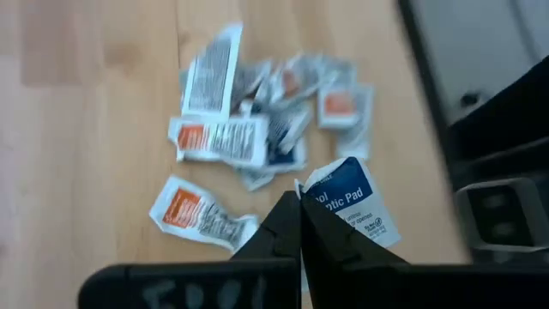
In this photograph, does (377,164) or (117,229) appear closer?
(117,229)

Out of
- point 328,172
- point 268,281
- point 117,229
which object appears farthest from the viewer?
point 117,229

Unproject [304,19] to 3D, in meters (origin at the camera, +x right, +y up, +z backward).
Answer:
(0.021, 0.107, -0.214)

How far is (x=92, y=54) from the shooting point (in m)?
0.170

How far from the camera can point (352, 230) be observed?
0.075 m

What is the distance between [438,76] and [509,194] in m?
0.111

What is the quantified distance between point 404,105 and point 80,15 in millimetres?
235

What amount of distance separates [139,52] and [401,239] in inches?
8.48

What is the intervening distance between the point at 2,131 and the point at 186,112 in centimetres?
9.7

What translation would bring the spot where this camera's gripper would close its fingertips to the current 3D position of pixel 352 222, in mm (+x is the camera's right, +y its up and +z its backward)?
(21, -8, -4)

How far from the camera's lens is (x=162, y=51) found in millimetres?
181

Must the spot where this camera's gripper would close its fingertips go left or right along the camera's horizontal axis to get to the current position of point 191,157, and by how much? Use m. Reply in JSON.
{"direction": "left", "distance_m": 0.060}

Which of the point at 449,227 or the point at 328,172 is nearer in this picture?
the point at 328,172

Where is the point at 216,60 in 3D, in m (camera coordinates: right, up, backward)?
(-0.038, 0.060, -0.174)

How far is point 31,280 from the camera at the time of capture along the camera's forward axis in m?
0.138

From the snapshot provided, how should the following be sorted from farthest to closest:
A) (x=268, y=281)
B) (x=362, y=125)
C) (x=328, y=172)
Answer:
(x=362, y=125), (x=328, y=172), (x=268, y=281)

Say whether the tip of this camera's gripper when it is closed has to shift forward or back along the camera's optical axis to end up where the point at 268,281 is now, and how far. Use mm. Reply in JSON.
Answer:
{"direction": "back", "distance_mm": 74}

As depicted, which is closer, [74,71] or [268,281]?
[268,281]

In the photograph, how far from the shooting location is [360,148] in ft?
0.641

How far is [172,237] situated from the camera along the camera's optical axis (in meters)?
0.158

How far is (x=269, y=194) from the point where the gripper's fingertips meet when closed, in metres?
0.068

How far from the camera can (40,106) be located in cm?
15.7

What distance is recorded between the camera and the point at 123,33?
0.582 ft

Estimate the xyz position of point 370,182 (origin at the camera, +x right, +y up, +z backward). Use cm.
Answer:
(3.9, -1.1, -11.7)

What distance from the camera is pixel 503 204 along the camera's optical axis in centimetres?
17.3

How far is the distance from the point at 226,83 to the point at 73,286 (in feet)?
0.450
